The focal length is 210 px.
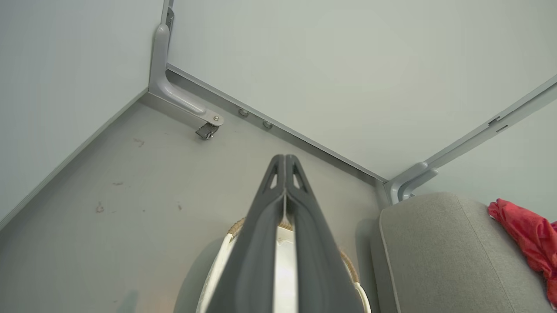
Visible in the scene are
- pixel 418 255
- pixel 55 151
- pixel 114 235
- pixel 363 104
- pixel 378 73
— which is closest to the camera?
pixel 55 151

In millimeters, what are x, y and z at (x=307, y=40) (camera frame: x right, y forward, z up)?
(73, 549, 289)

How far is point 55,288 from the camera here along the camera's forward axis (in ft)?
1.033

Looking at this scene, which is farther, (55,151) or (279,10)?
(279,10)

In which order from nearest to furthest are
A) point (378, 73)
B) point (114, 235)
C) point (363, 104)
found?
point (114, 235) < point (378, 73) < point (363, 104)

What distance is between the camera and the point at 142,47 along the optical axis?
1.390 feet

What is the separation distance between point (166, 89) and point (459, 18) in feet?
2.430

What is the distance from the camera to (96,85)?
344 millimetres

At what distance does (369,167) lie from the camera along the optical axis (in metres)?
0.851

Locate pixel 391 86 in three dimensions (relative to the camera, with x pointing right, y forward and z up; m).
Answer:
(0.328, 0.610, 0.186)

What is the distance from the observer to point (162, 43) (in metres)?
0.459

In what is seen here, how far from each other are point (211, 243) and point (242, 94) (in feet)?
1.474

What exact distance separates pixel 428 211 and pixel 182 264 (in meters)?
0.599

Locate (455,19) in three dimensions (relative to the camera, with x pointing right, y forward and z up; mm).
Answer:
(417, 475, 310)

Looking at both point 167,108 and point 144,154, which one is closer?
point 144,154

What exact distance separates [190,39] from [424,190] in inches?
41.68

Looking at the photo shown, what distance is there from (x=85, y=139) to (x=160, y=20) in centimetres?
28.9

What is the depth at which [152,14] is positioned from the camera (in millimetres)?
401

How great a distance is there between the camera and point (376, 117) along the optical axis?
687mm

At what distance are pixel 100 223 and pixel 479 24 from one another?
0.947 meters

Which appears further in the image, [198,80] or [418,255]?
[198,80]

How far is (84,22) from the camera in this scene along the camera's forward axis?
10.25 inches

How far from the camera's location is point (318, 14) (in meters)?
0.505
